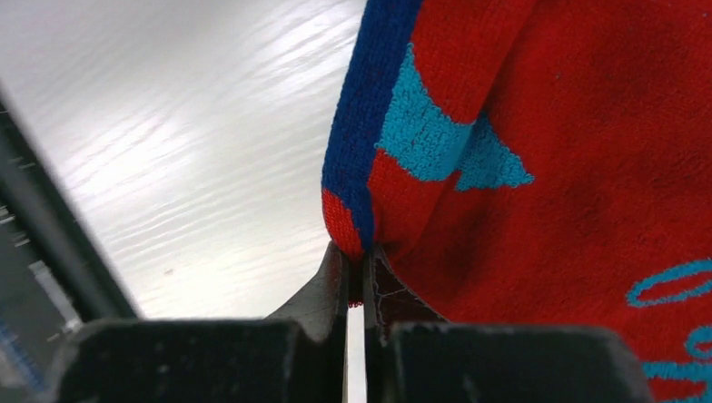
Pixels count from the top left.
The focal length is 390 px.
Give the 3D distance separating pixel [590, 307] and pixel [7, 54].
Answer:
259 mm
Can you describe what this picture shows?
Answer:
A dark two-fingered gripper is pinching the edge of a patterned red and blue cloth above a pale, wood-grained surface.
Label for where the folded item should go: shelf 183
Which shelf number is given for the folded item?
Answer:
The folded item should go on shelf 183.
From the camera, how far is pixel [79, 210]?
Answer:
193 mm
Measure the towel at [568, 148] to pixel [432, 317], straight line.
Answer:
79 mm
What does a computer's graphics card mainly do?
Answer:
It processes and produces the images shown on the screen.
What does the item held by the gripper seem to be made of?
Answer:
Soft terry fabric
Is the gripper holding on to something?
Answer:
Yes, it is.
